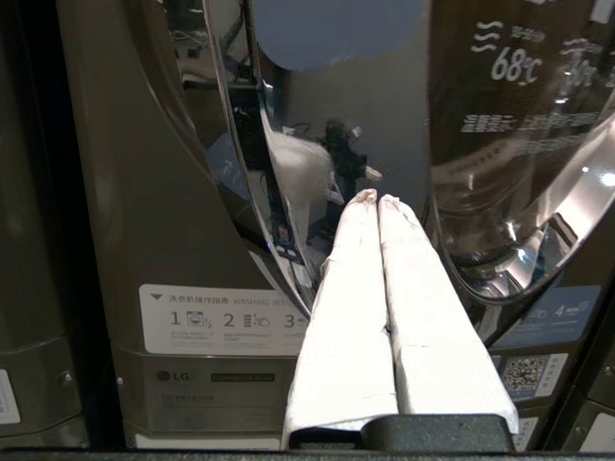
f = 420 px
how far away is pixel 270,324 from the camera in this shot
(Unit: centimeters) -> 47.3 cm
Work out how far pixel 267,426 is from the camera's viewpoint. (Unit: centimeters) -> 54.7 cm
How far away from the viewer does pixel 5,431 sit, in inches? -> 20.4 in
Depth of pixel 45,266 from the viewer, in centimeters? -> 45.1 cm
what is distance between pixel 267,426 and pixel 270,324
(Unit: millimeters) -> 169 mm
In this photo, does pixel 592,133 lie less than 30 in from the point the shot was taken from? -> yes
